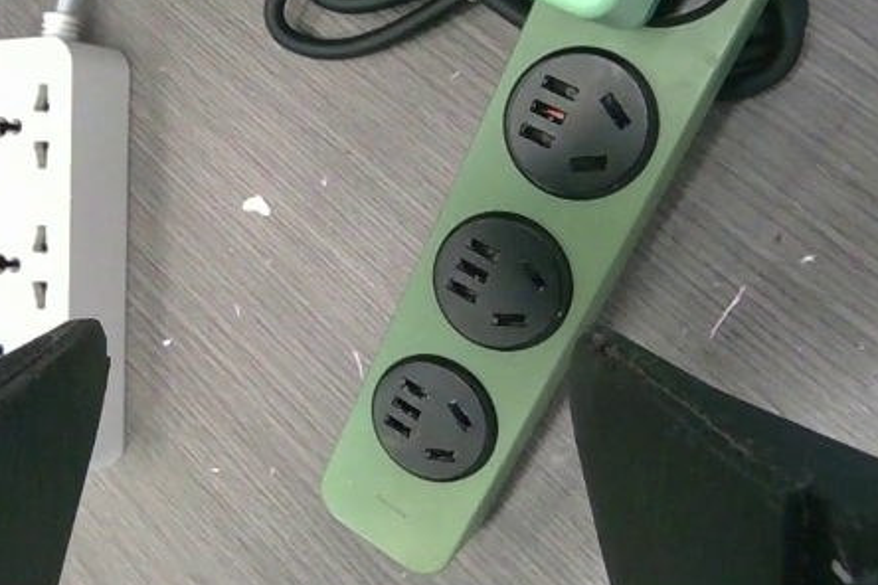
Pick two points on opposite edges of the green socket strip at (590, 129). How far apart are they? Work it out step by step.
Physical span ≈ 4.6 cm
Endpoints: (501, 82), (673, 173)
Span in pixels = √((673 − 501)² + (173 − 82)²) = 195 px
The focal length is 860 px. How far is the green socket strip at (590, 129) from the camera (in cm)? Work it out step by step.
Distance from the camera = focal length × physical span ÷ span in pixels = 860 × 4.6 ÷ 195 = 20.3 cm
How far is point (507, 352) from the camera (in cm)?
22.3
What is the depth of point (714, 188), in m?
0.237
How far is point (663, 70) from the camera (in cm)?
19.4
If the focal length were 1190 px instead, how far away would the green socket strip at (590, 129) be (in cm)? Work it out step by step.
Distance from the camera = focal length × physical span ÷ span in pixels = 1190 × 4.6 ÷ 195 = 28.1 cm
